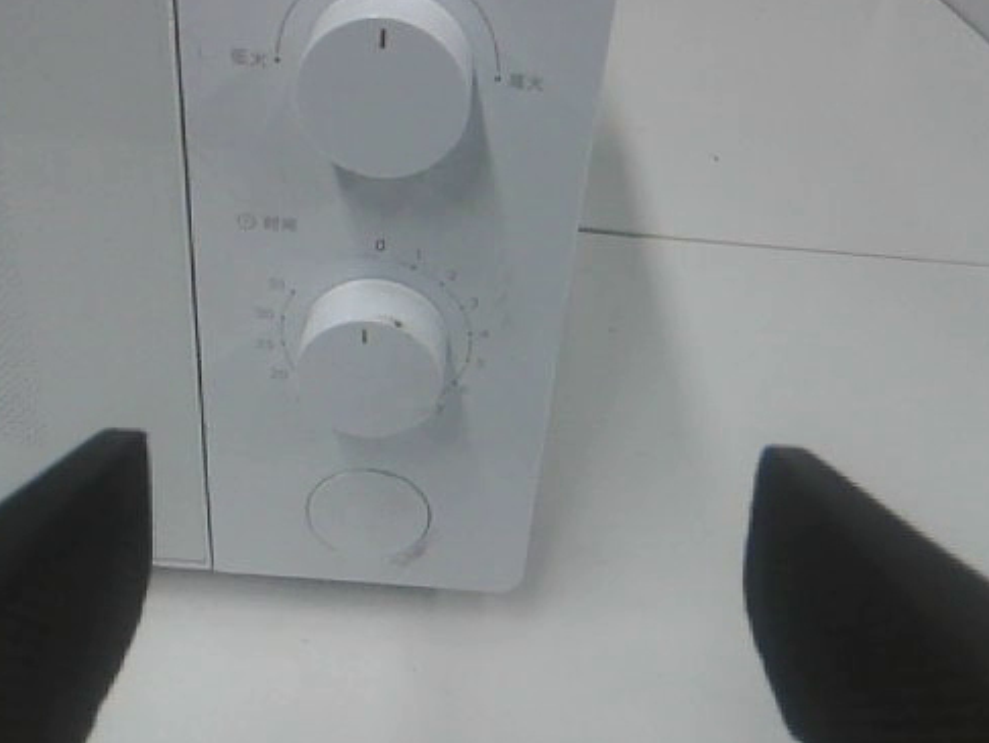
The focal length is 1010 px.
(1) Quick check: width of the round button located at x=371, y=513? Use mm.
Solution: Roughly 35 mm.
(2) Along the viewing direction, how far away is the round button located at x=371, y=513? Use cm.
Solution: Roughly 29.1 cm.
